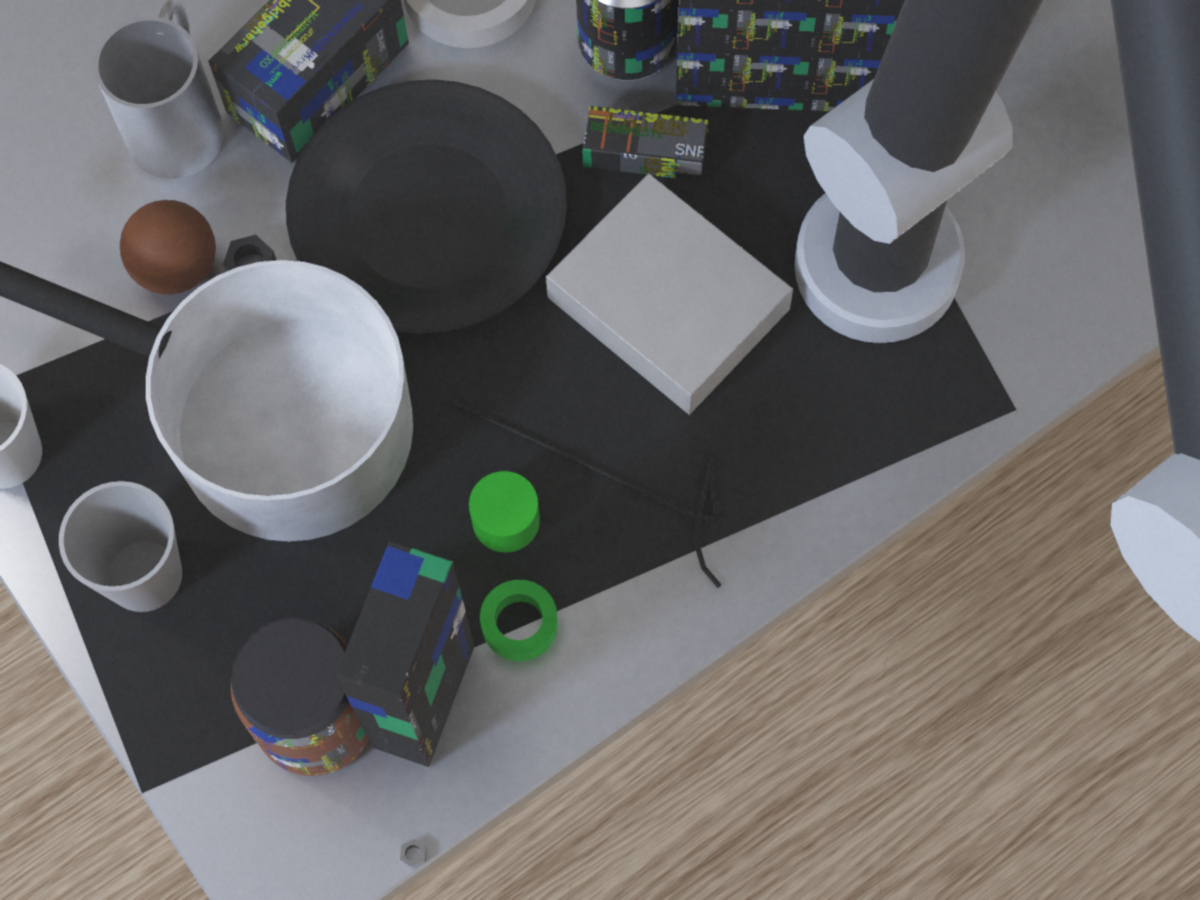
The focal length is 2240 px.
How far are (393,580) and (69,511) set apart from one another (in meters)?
0.26

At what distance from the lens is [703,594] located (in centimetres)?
151.7

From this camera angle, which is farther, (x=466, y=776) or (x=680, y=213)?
(x=680, y=213)

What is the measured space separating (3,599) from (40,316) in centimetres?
76.4

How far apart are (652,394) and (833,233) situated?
17.0 centimetres

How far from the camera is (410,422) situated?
60.59 inches

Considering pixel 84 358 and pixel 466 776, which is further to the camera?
pixel 84 358

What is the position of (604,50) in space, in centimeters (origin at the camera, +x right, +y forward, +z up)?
(0.3, 161.5, 28.8)

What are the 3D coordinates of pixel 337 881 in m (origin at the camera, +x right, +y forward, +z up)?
(-0.171, 1.454, -0.280)

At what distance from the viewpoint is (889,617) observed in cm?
226.6

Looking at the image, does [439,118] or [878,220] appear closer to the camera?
[878,220]

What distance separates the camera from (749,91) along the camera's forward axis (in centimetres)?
162.0

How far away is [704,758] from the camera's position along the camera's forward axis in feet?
7.28

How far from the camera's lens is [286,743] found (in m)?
1.39

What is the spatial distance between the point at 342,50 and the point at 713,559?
445 mm

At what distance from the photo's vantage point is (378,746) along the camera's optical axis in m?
1.47

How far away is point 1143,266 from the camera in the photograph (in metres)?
1.60
